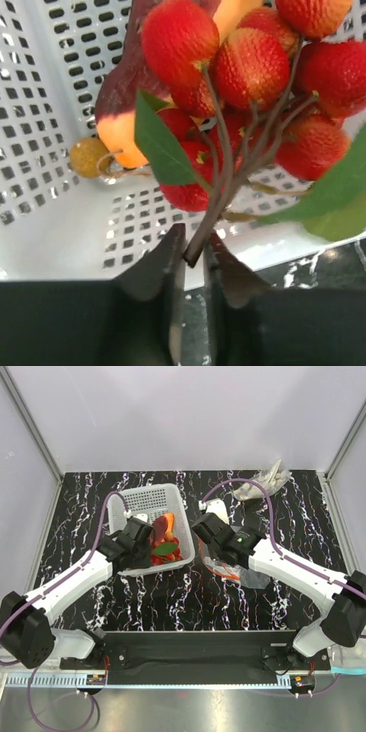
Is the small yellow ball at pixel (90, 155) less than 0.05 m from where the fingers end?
No.
